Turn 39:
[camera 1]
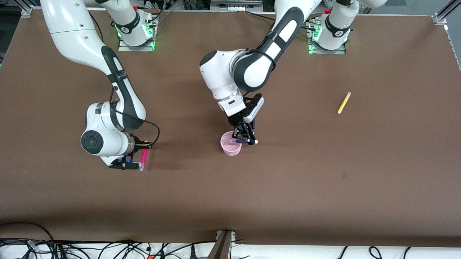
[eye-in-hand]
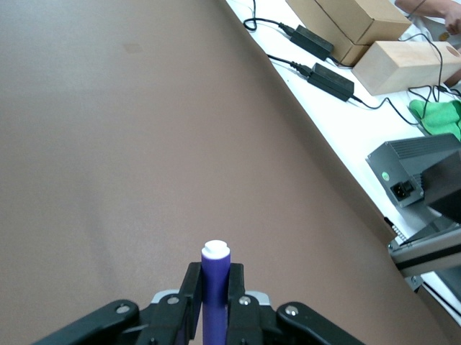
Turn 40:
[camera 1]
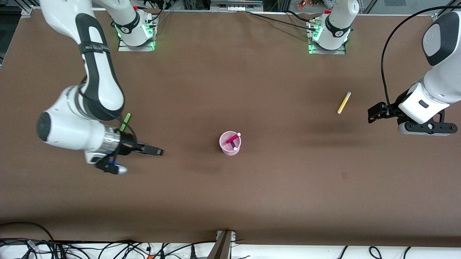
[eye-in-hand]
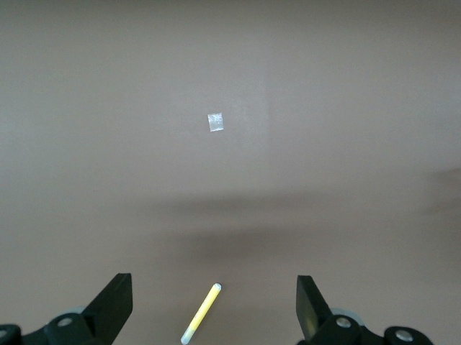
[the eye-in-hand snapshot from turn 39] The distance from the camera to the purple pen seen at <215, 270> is 14.7 cm.
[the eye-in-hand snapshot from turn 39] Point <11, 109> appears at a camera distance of 35.2 cm.
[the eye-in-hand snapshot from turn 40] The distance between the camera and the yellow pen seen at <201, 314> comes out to 51.5 cm.
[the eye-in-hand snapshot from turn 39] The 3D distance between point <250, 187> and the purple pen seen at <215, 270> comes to 26.8 cm.
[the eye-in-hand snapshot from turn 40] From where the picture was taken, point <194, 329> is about 51.8 cm away.
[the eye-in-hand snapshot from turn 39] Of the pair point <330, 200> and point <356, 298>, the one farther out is point <330, 200>.
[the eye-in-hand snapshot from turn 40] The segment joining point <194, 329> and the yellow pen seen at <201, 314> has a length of 3.2 cm.
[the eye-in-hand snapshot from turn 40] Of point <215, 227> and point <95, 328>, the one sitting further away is point <215, 227>.
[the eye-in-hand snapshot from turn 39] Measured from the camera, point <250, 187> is 41.1 cm away.
